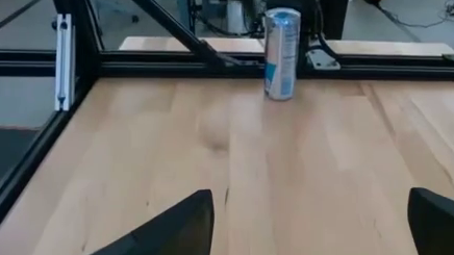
<question>What depth would a depth sensor at the camera report for the canned beverage at (282, 17)?</question>
<answer>49.1 centimetres</answer>
<question>The canned beverage at (282, 17) length?</question>
<answer>13.8 centimetres</answer>
<question>What's the grasp width for the canned beverage at (282, 17)?</question>
<answer>4.8 centimetres</answer>
